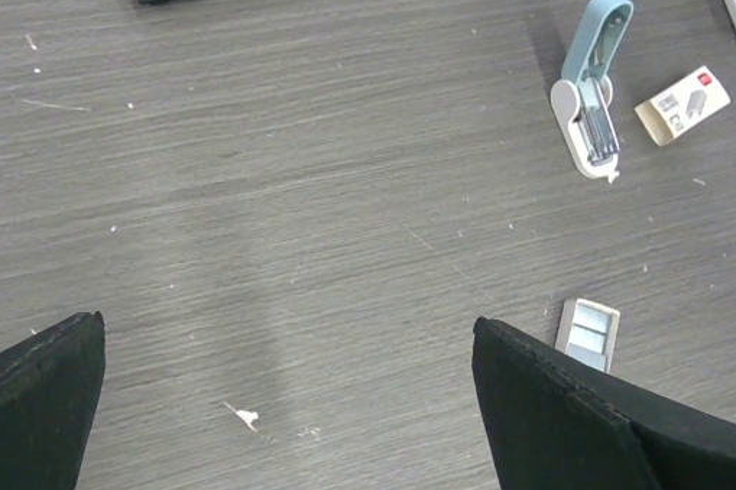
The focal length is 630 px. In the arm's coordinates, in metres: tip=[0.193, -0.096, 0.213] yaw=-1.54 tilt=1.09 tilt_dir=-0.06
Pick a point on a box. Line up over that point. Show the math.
Box: at (691, 99)
Going straight down, the gripper lands at: (229, 361)
Gap right in the image: about 0.294 m
Gap up in the image: about 0.170 m
Image right, in the arm's axes = (cos(yaw), sin(yaw)) = (cos(-1.54), sin(-1.54)) = (0.031, -1.000)
Image up, in the arm's axes = (-sin(yaw), cos(yaw)) = (1.000, 0.031)
Move = gap right * image right + gap up * image up = 0.294 * (0.031, -1.000) + 0.170 * (1.000, 0.031) = (0.179, -0.289) m
Goal = tip + move = (0.193, -0.096) + (0.179, -0.289) = (0.372, -0.385) m
Length of the move = sqrt(0.179^2 + (-0.289)^2) = 0.340 m
Lined up before moving (within 0.02 m)? 0.340 >= 0.02, so no
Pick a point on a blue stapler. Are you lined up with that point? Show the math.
Blue stapler: at (580, 94)
Going straight down, the gripper lands at: (229, 361)
Gap right in the image: about 0.210 m
Gap up in the image: about 0.164 m
Image right, in the arm's axes = (cos(yaw), sin(yaw)) = (cos(-1.54), sin(-1.54)) = (0.031, -1.000)
Image up, in the arm's axes = (-sin(yaw), cos(yaw)) = (1.000, 0.031)
Move = gap right * image right + gap up * image up = 0.210 * (0.031, -1.000) + 0.164 * (1.000, 0.031) = (0.171, -0.205) m
Goal = tip + move = (0.193, -0.096) + (0.171, -0.205) = (0.364, -0.301) m
Length of the move = sqrt(0.171^2 + (-0.205)^2) = 0.267 m
Lined up (within 0.02 m)? 0.267 >= 0.02, so no
